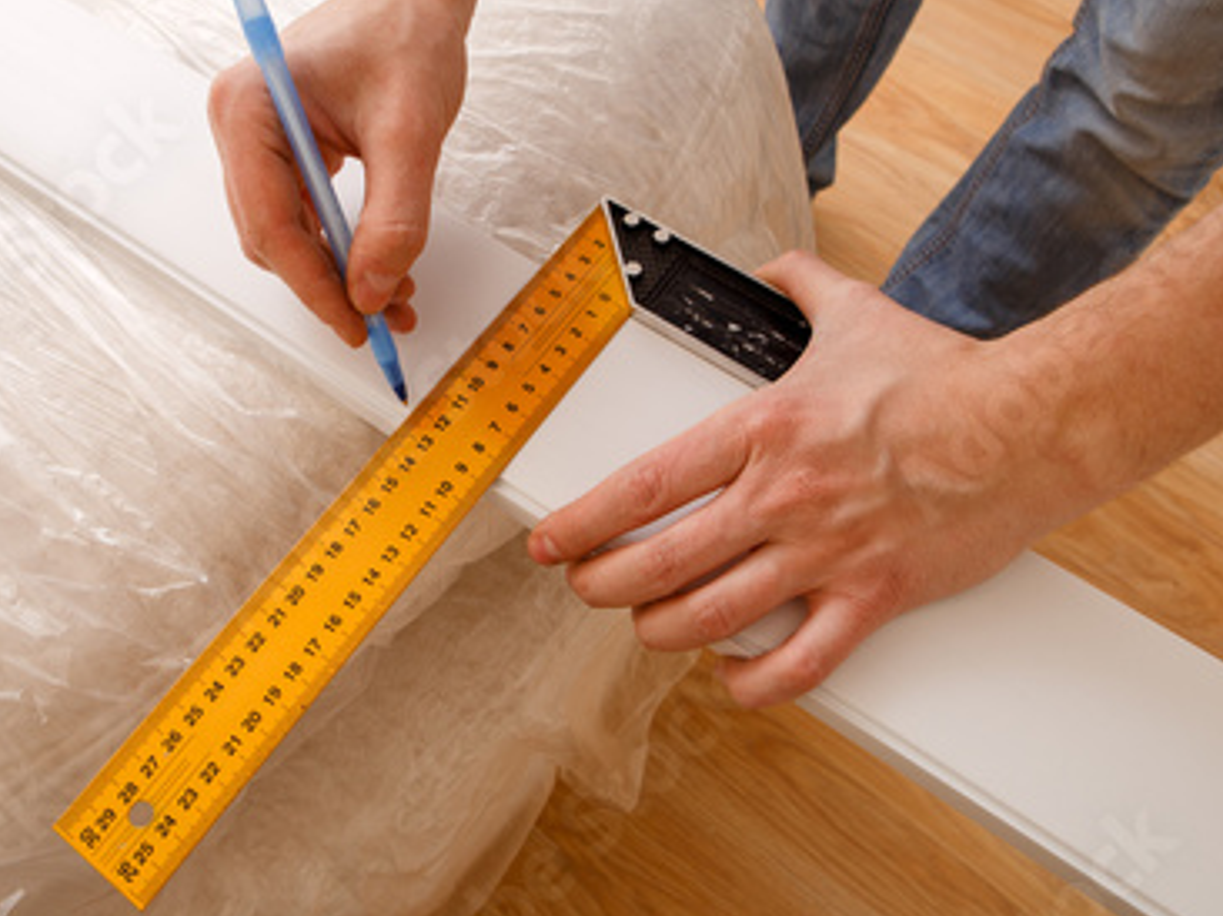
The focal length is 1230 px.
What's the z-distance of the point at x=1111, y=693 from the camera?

about 39.1cm

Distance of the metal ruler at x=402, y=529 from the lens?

about 40.6cm

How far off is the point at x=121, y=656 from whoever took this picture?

about 41.8cm

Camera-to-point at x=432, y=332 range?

about 44.7cm

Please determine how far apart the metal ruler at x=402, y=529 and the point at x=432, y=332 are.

about 7.9cm

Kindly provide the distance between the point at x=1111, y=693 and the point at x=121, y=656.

about 32.2cm

